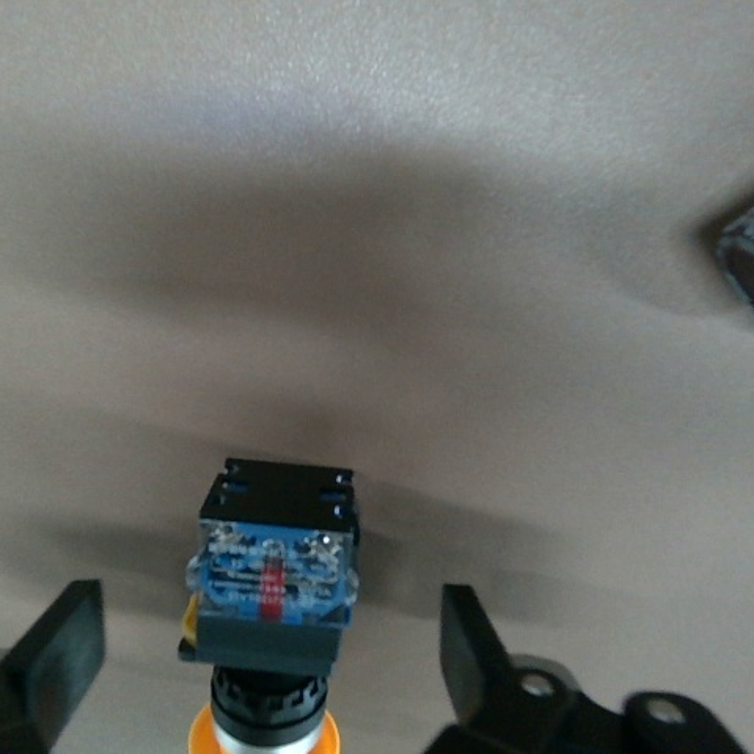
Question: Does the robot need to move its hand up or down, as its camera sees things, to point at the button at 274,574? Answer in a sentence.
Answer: Shift up.

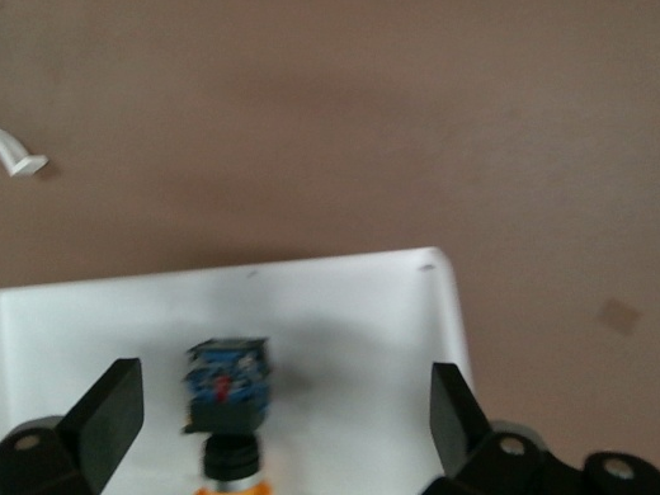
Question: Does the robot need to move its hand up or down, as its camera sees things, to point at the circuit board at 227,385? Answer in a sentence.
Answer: Shift down.

